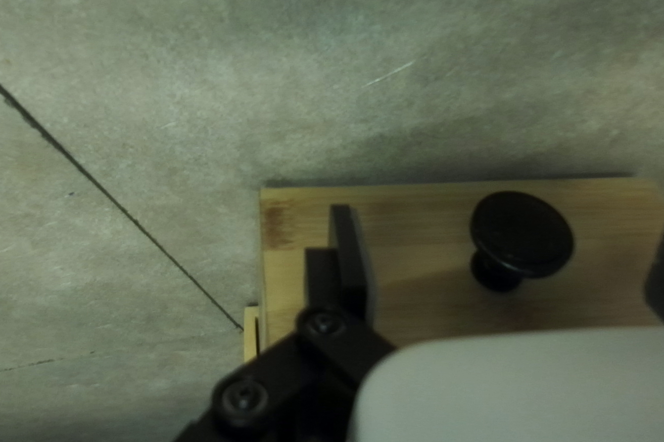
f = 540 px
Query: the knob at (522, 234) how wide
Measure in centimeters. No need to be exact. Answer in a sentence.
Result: The physical width of the knob at (522, 234) comes out to 3 cm.
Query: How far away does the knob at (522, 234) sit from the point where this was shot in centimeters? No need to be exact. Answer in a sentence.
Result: In this image, the depth of the knob at (522, 234) is roughly 16 cm.
